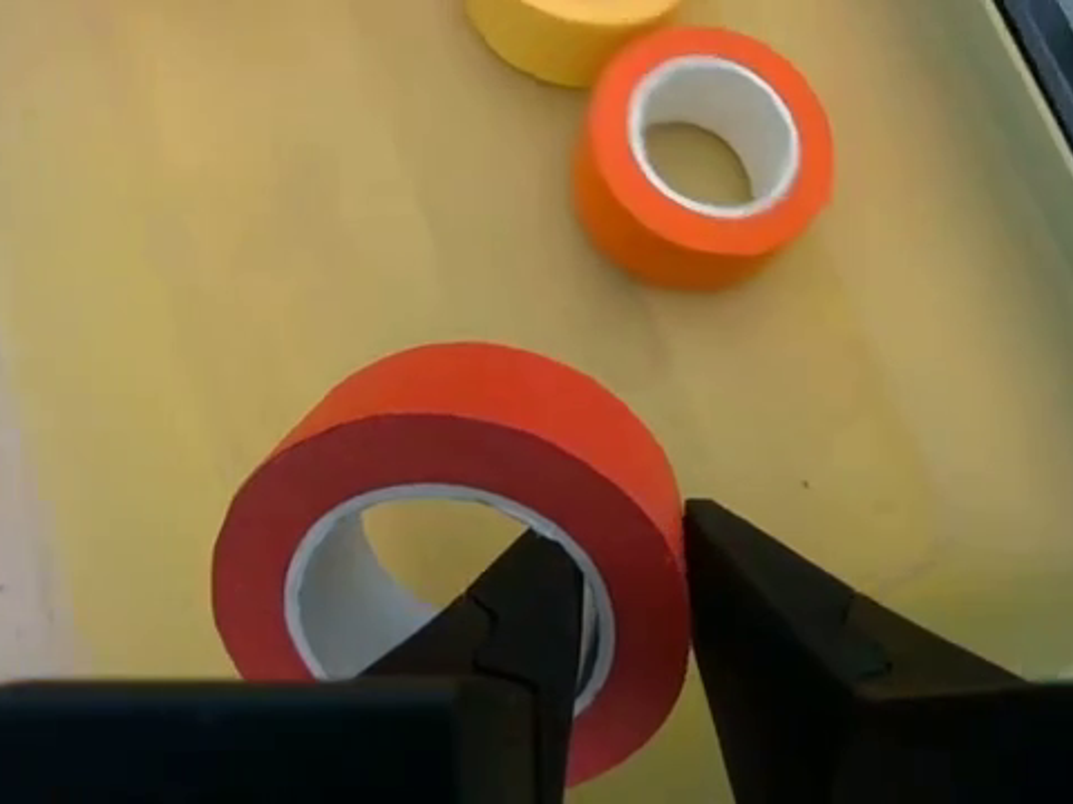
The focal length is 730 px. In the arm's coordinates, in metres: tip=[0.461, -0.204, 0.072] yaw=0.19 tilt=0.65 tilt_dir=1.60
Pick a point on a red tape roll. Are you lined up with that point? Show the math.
Red tape roll: at (457, 525)
Spot straight below the gripper: (628, 530)
Offset right in the picture ≈ -0.026 m
Offset up in the picture ≈ 0.008 m
Picture right, in the arm's axes = (cos(yaw), sin(yaw)) = (cos(0.19), sin(0.19)) = (0.982, 0.189)
Picture up, in the arm's axes = (-sin(yaw), cos(yaw)) = (-0.189, 0.982)
Move = offset right × picture right + offset up × picture up = -0.026 × (0.982, 0.189) + 0.008 × (-0.189, 0.982) = (-0.027, 0.003) m
New position = tip + move = (0.461, -0.204) + (-0.027, 0.003) = (0.434, -0.201) m
Distance to move = √((-0.027)² + 0.003²) = 0.027 m
Lined up (within 0.02 m)? 0.027 ≥ 0.02, so no
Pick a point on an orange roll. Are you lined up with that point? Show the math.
Orange roll: at (711, 152)
Spot straight below the gripper: (628, 530)
Offset right in the picture ≈ 0.040 m
Offset up in the picture ≈ 0.111 m
Picture right, in the arm's axes = (cos(yaw), sin(yaw)) = (cos(0.19), sin(0.19)) = (0.982, 0.189)
Picture up, in the arm's axes = (-sin(yaw), cos(yaw)) = (-0.189, 0.982)
Move = offset right × picture right + offset up × picture up = 0.040 × (0.982, 0.189) + 0.111 × (-0.189, 0.982) = (0.018, 0.117) m
New position = tip + move = (0.461, -0.204) + (0.018, 0.117) = (0.479, -0.087) m
Distance to move = √(0.018² + 0.117²) = 0.118 m
Lined up (within 0.02 m)? 0.118 ≥ 0.02, so no
